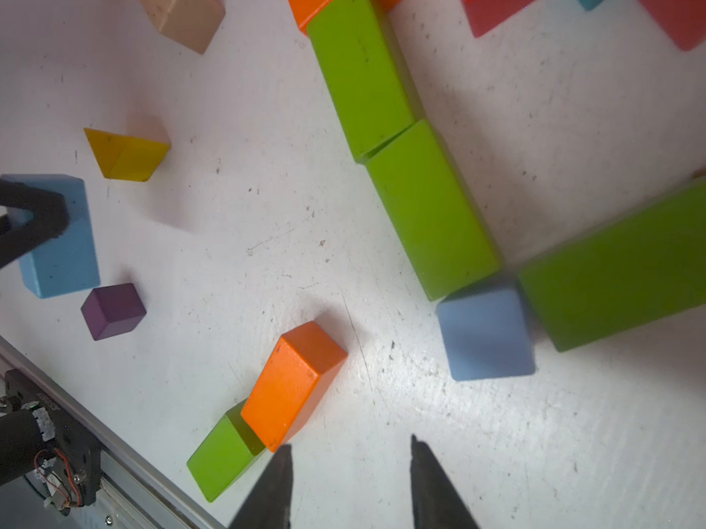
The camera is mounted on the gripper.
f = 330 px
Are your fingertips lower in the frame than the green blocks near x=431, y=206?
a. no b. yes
b. yes
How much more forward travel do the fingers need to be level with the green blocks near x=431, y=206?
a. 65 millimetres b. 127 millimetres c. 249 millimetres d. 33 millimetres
a. 65 millimetres
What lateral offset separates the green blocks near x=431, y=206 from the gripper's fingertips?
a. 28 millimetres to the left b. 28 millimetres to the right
b. 28 millimetres to the right
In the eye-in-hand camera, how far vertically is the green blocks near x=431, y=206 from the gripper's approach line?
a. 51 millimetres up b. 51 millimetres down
a. 51 millimetres up
